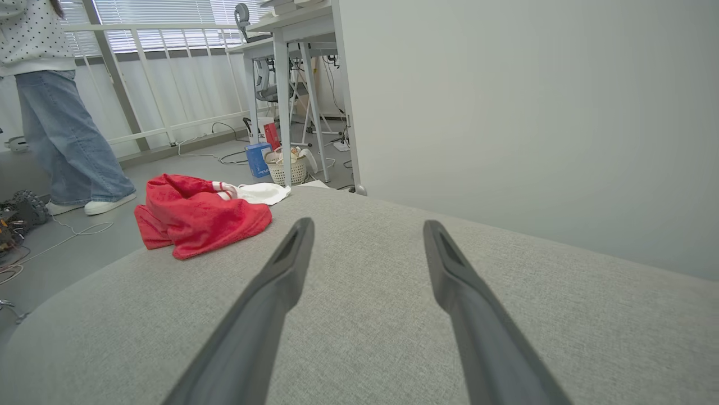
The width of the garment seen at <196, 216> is 13.5 centimeters.
